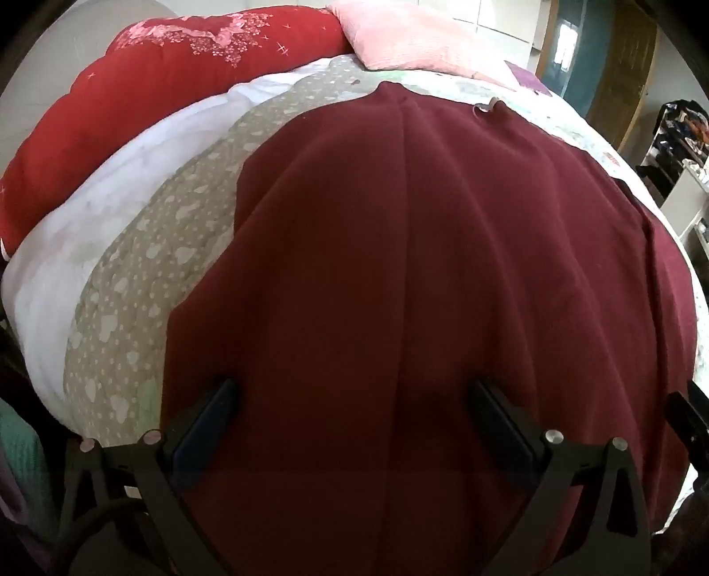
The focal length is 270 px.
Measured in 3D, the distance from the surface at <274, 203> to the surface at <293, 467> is 12.8 centimetres.
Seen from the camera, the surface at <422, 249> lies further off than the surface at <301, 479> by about 4.5 centimetres.
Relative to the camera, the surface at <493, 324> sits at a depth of 11.5 centimetres.
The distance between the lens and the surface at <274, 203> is 13.6 centimetres.
